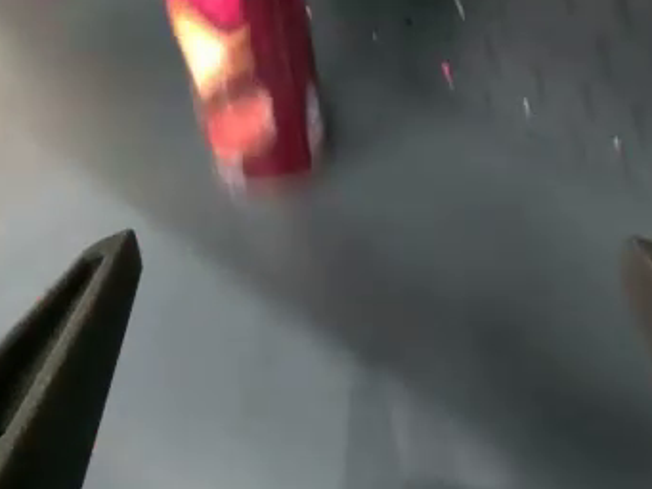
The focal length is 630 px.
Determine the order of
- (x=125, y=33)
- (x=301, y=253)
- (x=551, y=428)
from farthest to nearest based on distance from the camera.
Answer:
(x=125, y=33) → (x=301, y=253) → (x=551, y=428)

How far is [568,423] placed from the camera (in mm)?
264

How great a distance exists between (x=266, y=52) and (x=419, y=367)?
16.4cm

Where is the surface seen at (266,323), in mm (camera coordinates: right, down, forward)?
(-30, 40, 310)

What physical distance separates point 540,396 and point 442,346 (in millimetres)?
49

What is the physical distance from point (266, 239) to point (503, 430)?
157 mm

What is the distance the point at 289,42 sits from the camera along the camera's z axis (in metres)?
0.30

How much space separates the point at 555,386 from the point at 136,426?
7.48 inches

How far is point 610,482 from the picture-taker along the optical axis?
0.25 metres

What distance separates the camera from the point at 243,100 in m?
0.32

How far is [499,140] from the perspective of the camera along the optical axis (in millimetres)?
368

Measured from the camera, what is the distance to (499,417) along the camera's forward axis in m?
0.27

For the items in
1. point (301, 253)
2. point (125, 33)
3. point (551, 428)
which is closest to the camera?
point (551, 428)

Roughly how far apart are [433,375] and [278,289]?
9.0cm

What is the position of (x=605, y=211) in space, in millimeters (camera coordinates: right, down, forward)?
(148, -17, 330)

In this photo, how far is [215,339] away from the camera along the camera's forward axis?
307 millimetres

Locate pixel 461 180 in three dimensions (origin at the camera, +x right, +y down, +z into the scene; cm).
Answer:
(7.6, -3.5, 35.3)

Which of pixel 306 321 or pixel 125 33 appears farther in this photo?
pixel 125 33

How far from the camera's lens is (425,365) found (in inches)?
11.33

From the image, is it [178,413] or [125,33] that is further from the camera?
[125,33]

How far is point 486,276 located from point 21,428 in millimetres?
266

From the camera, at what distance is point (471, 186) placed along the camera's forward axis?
13.78 inches

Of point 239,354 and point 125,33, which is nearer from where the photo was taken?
point 239,354
